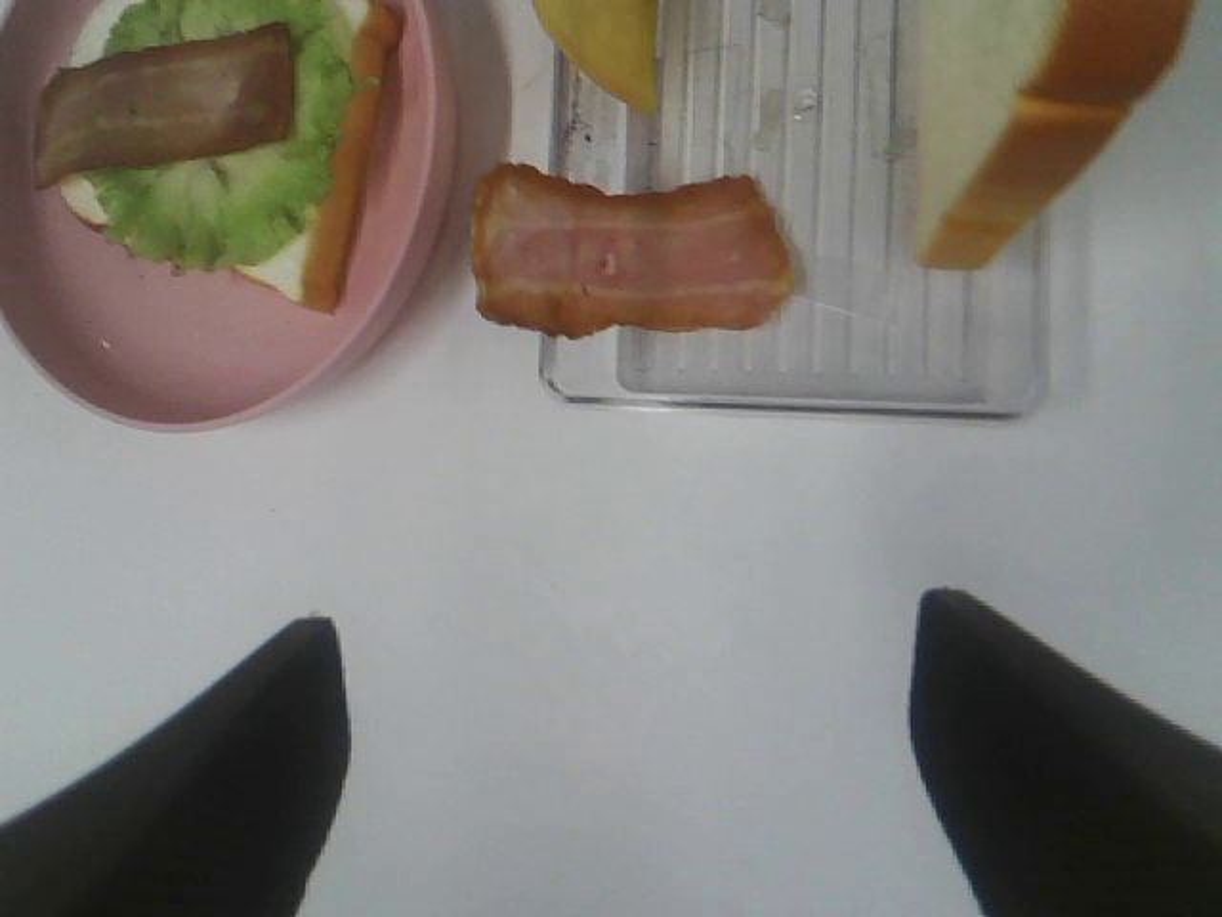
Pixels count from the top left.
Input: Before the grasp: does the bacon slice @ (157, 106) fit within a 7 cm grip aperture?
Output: yep
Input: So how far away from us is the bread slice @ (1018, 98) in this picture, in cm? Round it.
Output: 18 cm
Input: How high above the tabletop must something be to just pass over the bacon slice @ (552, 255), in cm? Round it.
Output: 8 cm
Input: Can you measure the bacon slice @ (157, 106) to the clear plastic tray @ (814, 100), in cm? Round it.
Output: 23 cm
